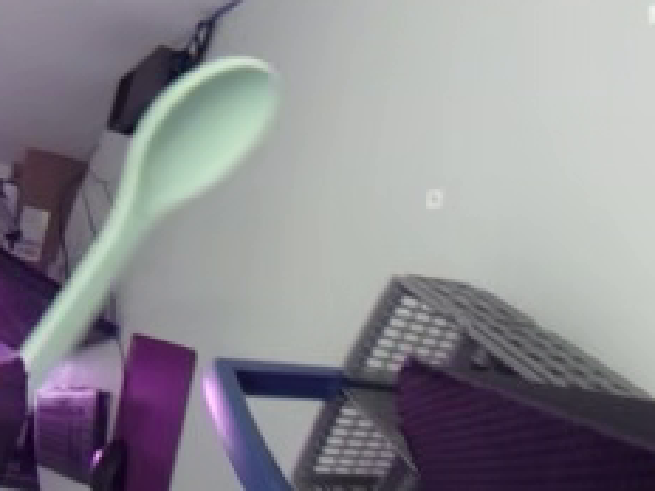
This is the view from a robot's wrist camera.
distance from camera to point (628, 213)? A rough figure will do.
37 cm.
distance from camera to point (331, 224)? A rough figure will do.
63 cm.
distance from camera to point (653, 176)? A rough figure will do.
36 cm.
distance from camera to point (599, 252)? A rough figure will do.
38 cm.
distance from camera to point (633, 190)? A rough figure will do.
37 cm.
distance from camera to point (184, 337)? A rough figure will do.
84 cm.
